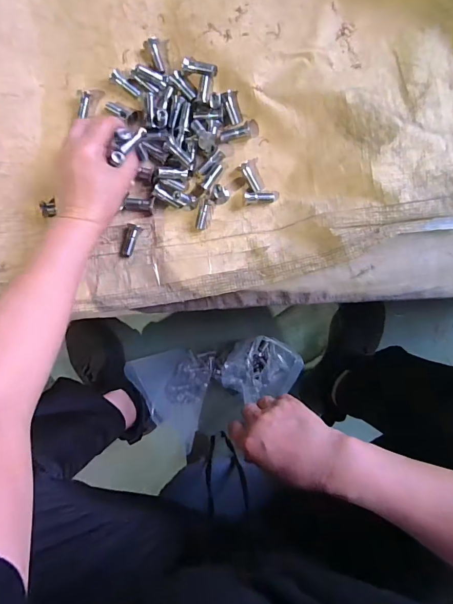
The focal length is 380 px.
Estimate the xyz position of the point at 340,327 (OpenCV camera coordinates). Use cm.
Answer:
(20.7, 4.5, 69.5)

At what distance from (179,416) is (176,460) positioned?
82 millimetres

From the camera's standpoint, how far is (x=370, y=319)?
0.71 m

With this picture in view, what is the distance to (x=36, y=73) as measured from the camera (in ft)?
1.38

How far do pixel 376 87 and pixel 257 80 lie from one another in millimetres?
135

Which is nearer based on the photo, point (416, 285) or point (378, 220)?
point (378, 220)

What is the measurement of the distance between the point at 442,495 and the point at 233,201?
342 millimetres

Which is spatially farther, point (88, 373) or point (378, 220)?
point (88, 373)

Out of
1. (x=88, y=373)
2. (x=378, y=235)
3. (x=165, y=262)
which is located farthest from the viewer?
(x=88, y=373)

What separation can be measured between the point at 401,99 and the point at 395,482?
0.39 meters

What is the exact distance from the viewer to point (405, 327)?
0.76 meters

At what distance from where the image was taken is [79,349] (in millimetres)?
696

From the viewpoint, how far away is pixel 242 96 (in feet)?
1.39

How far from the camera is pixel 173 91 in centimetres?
43.3

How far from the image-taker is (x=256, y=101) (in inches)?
16.57

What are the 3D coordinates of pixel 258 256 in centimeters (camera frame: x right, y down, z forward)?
(3.5, -5.2, 42.1)

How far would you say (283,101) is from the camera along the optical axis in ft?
1.38

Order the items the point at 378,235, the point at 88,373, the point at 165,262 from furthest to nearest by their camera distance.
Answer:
the point at 88,373
the point at 165,262
the point at 378,235

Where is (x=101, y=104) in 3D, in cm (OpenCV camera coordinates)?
(-14.3, -22.6, 42.8)

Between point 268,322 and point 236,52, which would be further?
point 268,322

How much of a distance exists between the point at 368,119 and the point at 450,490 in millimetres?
356

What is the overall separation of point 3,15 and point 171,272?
1.084ft

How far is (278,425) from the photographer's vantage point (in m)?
0.37
